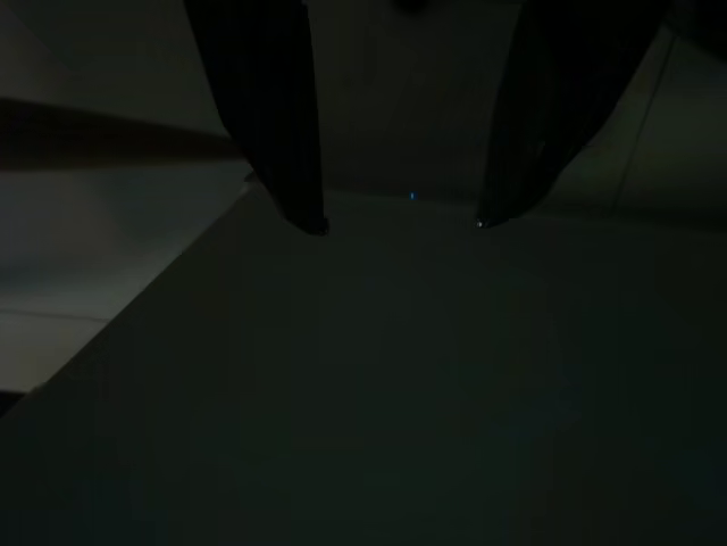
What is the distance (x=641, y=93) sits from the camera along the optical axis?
0.67 m

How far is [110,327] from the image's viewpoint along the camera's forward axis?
30.1 cm

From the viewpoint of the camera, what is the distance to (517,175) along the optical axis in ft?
0.29

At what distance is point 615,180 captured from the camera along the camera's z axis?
0.72 metres
